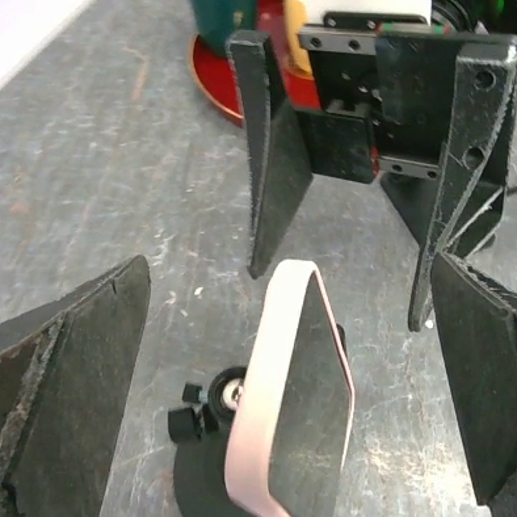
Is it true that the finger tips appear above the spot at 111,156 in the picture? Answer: no
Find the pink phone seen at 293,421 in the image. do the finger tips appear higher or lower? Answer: higher
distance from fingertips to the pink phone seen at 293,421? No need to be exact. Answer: ~2 inches
